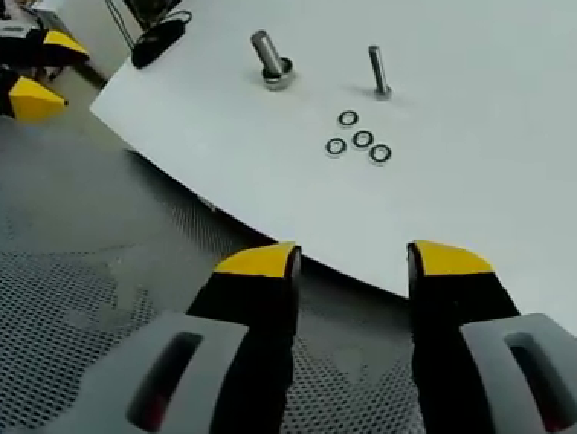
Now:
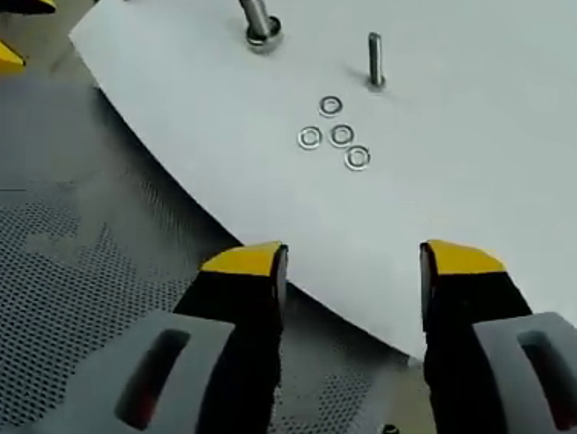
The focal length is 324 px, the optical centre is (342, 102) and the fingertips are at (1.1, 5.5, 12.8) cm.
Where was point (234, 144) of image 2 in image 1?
[268, 167]
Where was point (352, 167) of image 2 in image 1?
[377, 163]
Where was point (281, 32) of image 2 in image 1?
[293, 70]
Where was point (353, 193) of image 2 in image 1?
[382, 184]
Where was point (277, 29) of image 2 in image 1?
[288, 68]
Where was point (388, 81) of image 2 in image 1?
[393, 90]
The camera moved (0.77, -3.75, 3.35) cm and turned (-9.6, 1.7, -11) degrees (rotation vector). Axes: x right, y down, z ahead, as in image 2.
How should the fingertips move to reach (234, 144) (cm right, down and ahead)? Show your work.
In image 1: (268, 167)
Lens distortion: small
Without the rotation = (268, 167) rotated by (9.6, -1.7, 11) degrees = (253, 96)
Disparity in y = 96 - 144 = -48 px
Pixels from centre = 96 - 102 = -6 px
Depth = (focal length · move down - pixels from centre · move ahead) / disparity = (324 · (-3.75) - (-6) · 3.35) / (-48) = (-1215 - (-20.1)) / (-48) = -1194.9 / (-48) = 24.9 cm
Right of the camera ≈ -8.7 cm
Down from the camera ≈ 3.4 cm
Offset = (right, down, depth) - fingertips = (-8.7, 3.4, 24.9) - (1.1, 5.5, 12.8) = (-9.8, -2.1, 12.1) cm
Between the fingers? no
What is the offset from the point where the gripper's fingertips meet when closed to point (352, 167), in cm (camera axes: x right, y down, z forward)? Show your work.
In image 1: (377, 163)
Lens distortion: small
Without the rotation = (377, 163) rotated by (9.6, -1.7, 11) degrees = (360, 113)
Disparity in y = 113 - 167 = -54 px
Pixels from centre = 113 - 102 = 11 px
Depth = (focal length · move down - pixels from centre · move ahead) / disparity = (324 · (-3.75) - 11 · 3.35) / (-54) = (-1215 - 36.85) / (-54) = -1251.85 / (-54) = 23.2 cm
Right of the camera = (x - centre x) · depth / focal length = (352 - 342) · 23.2 / 324 = 0.7 cm
Down from the camera = (y - centre y) · depth / focal length = (167 - 102) · 23.2 / 324 = 4.7 cm
Offset = (right, down, depth) - fingertips = (0.7, 4.7, 23.2) - (1.1, 5.5, 12.8) = (-0.4, -0.8, 10.4) cm
Between the fingers? no
